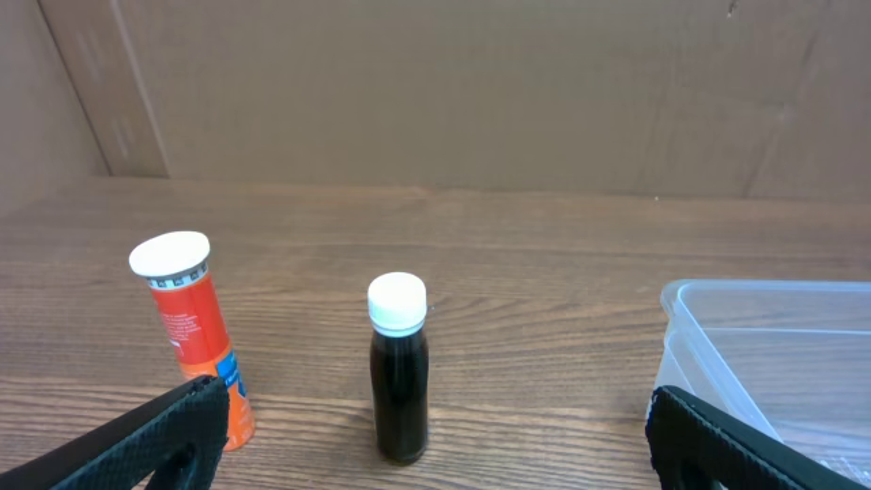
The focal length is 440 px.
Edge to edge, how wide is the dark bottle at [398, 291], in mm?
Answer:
29 millimetres
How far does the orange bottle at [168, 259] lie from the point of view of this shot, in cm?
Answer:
20.3 centimetres
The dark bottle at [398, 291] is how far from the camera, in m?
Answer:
0.222 metres
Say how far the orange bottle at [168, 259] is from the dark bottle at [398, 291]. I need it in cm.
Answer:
10.8 centimetres
